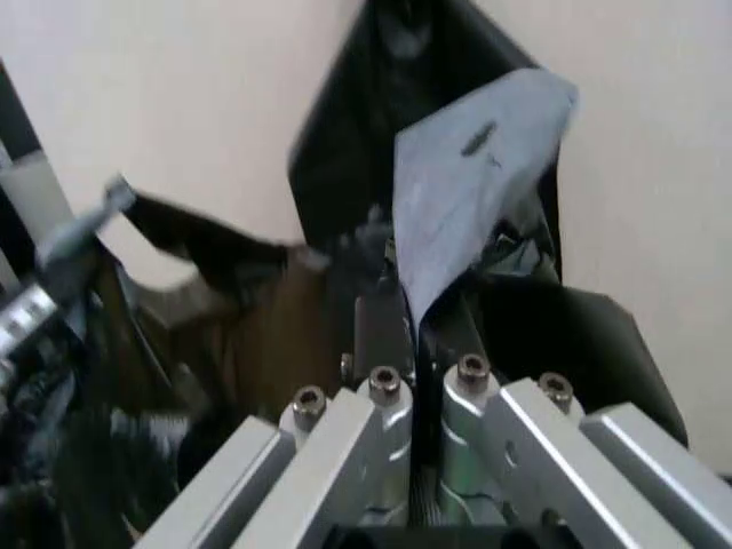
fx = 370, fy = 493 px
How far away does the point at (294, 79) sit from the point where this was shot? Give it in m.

0.432 m.

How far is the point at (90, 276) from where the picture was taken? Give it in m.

0.205 m.

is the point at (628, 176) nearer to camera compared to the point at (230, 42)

Yes.

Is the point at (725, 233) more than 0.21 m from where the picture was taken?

Yes.

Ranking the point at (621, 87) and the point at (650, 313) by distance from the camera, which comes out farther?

The point at (650, 313).

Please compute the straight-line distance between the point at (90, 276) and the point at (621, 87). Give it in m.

0.441 m.

